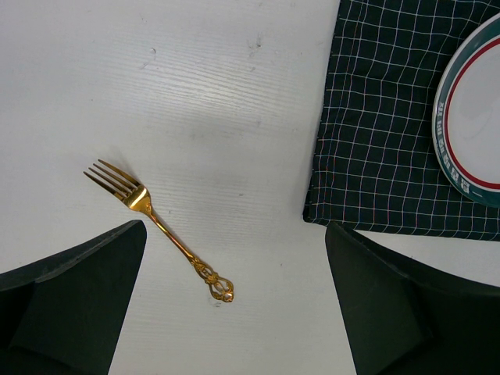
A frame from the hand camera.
Q: Which direction, right or left, would a camera pan that heads away from the cloth at pixel (x=375, y=140)?
A: left
Q: If the cloth at pixel (x=375, y=140) were pushed a little toward the left edge of the frame, would it get farther from the centre?
A: no
